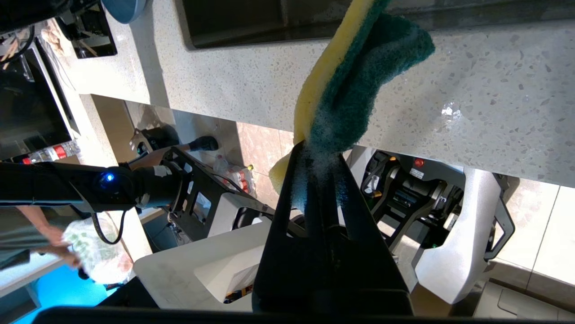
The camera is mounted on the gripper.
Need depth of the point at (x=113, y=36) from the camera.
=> 59 centimetres
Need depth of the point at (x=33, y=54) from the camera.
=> 101 centimetres
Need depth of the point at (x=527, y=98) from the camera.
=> 19 centimetres
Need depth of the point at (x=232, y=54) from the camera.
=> 36 centimetres
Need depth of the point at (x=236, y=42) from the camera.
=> 47 centimetres
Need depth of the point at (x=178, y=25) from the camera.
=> 42 centimetres
